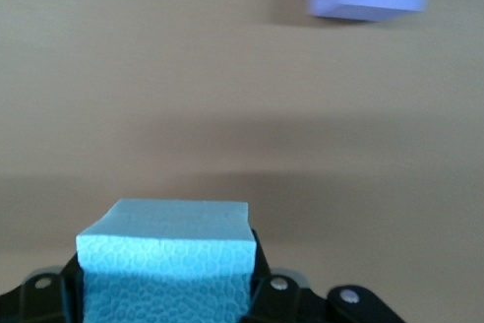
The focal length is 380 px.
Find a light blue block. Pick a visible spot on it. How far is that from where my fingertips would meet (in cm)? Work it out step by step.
Where the fingertips would meet: at (177, 247), depth: about 16.4 cm
Light blue block: at (167, 265), depth: about 12.3 cm
Forward = object depth - fingertip depth = 12.3 - 16.4 = -4.1 cm
Right of the fingertips: about 0.0 cm
Down from the fingertips: about -0.9 cm
Total distance = sqrt(forward^2 + right^2 + down^2) = sqrt((-4.1)^2 + 0.0^2 + (-0.9)^2) = 4.2 cm
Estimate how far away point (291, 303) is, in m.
0.105
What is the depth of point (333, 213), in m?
0.340
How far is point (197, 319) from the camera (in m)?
0.121
